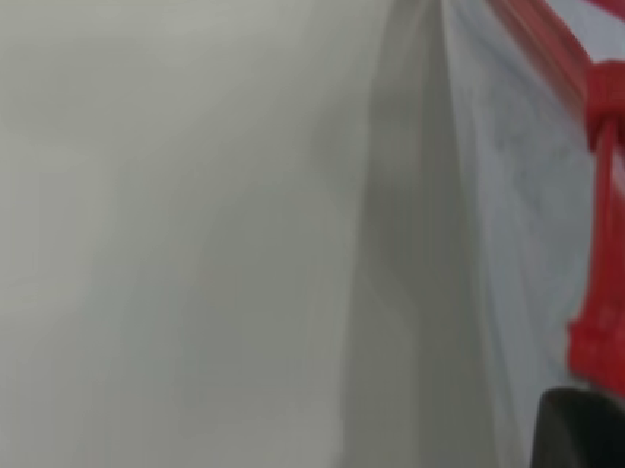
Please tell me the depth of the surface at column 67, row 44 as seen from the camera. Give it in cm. roughly 25.3 cm
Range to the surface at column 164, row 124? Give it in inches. roughly 9.7 in
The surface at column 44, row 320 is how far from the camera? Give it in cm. roughly 22.3 cm
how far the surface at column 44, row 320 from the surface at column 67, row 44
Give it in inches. roughly 3.2 in
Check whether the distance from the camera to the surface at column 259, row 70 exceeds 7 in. yes
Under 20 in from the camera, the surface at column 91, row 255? yes
